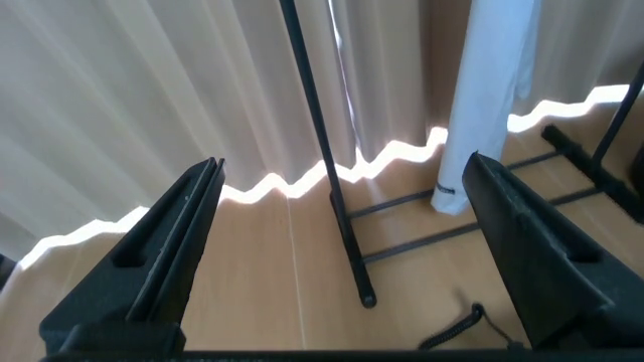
**camera to the surface at (126, 16) distance pls
(in inches)**
About 27.1 in

**Work out how far the surface at (593, 24) is from the camera's viewpoint. (in inches)**
About 34.4 in

**Report the depth value at the surface at (58, 218). (in inches)**
About 42.3 in

**Which of the surface at (588, 321) or the surface at (346, 251) is the shorter distance from the camera?**
The surface at (588, 321)

**I want to know how far the surface at (97, 183) is from the camera. (in inches)**
About 39.1 in

**Would the surface at (590, 23) be more than 70 in from the camera in this shot?**
No

**How far is the surface at (97, 183) away from the surface at (590, 23)? (in inches)**
About 58.2 in

**What's the as-the-crow-flies distance from the surface at (346, 251) to the surface at (58, 218)? (in inches)**
About 37.6 in

